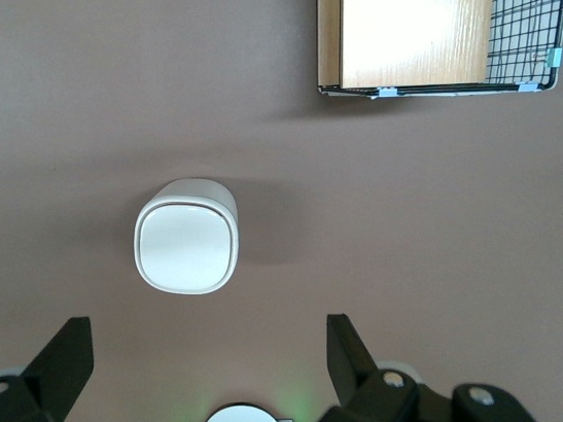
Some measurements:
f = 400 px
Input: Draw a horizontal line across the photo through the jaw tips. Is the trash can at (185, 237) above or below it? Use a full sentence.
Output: The trash can at (185, 237) appears above the jaw tips in the photo.
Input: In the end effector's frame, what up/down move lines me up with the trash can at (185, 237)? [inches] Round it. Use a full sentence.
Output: In the gripper's own frame, the vertical correction needed to align with the trash can at (185, 237) is 3in down.
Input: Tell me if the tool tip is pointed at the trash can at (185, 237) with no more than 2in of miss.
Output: nope
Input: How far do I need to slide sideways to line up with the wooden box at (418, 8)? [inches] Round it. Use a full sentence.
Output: Lining my fingers up with the wooden box at (418, 8) takes a sideways move of 8in right.
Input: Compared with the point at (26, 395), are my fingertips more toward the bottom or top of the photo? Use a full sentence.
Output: The fingertips are closer to the top edge than the point at (26, 395).
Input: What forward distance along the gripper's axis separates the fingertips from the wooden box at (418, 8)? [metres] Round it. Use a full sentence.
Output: Projected onto the approach axis, the distance from the fingertips to the wooden box at (418, 8) comes to 0.30m.
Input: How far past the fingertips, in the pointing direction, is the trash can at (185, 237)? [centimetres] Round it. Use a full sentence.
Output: The gripper's remaining advance to be level with the trash can at (185, 237) is 34cm.
